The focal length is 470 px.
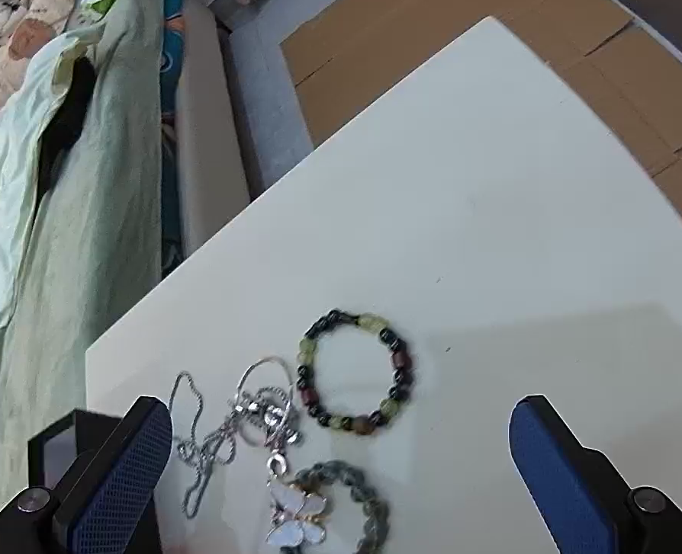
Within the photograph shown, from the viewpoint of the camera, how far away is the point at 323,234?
0.26 m

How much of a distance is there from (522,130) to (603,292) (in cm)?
8.6

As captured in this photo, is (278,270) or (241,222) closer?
(278,270)

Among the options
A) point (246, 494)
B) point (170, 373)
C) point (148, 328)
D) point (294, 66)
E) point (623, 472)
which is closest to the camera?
point (623, 472)

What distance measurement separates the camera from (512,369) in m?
0.17

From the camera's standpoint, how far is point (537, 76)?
7.96 inches

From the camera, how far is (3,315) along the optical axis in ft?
2.06

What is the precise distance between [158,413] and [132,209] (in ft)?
1.78

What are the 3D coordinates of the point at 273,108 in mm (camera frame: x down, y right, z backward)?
(-422, -168, -1118)

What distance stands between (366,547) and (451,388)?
0.08m

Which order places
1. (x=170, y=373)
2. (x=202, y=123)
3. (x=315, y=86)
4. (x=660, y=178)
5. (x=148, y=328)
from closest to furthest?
(x=170, y=373)
(x=148, y=328)
(x=660, y=178)
(x=202, y=123)
(x=315, y=86)

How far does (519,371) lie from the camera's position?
17.3 centimetres

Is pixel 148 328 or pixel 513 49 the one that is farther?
pixel 148 328

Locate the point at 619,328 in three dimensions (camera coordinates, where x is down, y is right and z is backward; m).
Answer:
(0.019, 0.103, -0.153)

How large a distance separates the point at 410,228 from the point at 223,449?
0.541 ft

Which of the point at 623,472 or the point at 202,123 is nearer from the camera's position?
the point at 623,472

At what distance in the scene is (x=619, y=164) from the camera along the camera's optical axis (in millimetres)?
167

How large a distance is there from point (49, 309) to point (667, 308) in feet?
1.99

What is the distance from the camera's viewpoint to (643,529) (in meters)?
0.06

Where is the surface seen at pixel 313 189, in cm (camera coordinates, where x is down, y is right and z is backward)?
(-5.2, -1.6, -27.6)

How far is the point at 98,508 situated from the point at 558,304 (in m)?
0.17

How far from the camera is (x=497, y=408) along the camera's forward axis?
174 mm

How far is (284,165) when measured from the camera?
3.318 feet
